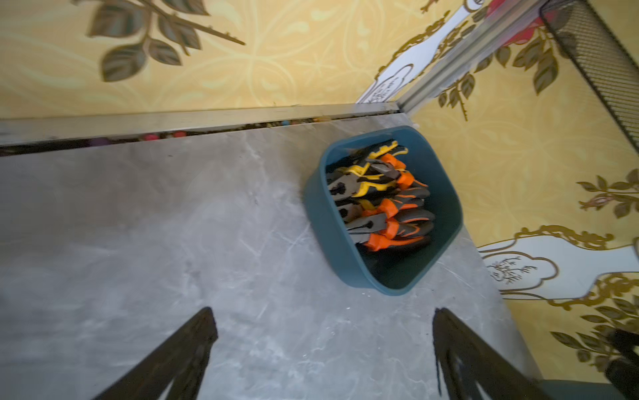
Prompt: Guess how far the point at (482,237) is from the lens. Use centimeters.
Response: I'd say 50.3 centimeters.

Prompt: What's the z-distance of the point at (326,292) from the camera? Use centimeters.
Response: The point at (326,292) sits about 24.6 centimeters away.

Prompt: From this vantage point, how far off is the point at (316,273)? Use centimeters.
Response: 24.8 centimeters, roughly.

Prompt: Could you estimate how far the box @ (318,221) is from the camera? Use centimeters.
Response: Roughly 24.9 centimeters.

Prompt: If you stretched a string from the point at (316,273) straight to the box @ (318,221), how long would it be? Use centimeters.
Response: It's about 5.4 centimeters.

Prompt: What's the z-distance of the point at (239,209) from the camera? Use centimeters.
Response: I'd say 22.8 centimeters.

